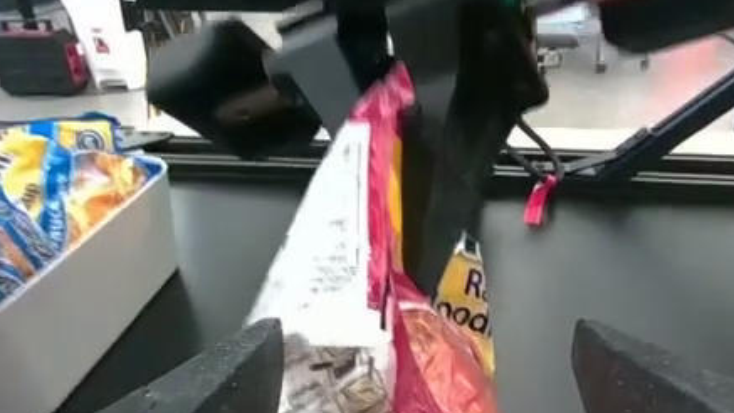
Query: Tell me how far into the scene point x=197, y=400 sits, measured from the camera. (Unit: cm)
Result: Its depth is about 6.9 cm.
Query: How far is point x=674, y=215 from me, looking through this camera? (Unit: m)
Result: Somewhere near 0.463 m.
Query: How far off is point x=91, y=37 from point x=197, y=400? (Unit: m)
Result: Looks like 4.198 m.
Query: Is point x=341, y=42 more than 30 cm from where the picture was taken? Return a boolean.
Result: False
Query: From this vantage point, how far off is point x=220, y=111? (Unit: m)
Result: Estimated at 0.205 m.
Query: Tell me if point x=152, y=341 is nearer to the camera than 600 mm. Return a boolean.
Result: True
